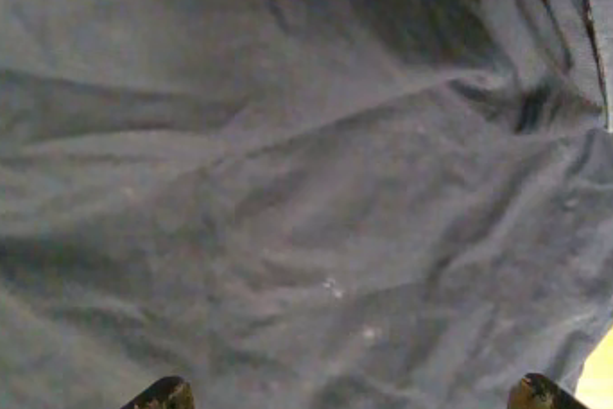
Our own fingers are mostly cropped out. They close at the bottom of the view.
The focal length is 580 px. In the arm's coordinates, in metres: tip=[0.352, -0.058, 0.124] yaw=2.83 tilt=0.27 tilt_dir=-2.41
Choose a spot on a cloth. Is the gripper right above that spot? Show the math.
Cloth: pixel (303, 133)
Spot straight below the gripper: (302, 212)
Error right in the image ≈ 0.001 m
Error up in the image ≈ 0.030 m
Image right, in the arm's axes = (cos(yaw), sin(yaw)) = (cos(2.83), sin(2.83)) = (-0.952, 0.307)
Image up, in the arm's axes = (-sin(yaw), cos(yaw)) = (-0.307, -0.952)
Move = error right * image right + error up * image up = 0.001 * (-0.952, 0.307) + 0.030 * (-0.307, -0.952) = (-0.010, -0.028) m
Goal = tip + move = (0.352, -0.058) + (-0.010, -0.028) = (0.342, -0.086) m
Distance to move = sqrt((-0.010)^2 + (-0.028)^2) = 0.030 m
Lined up (within 0.02 m)? 0.030 >= 0.02, so no
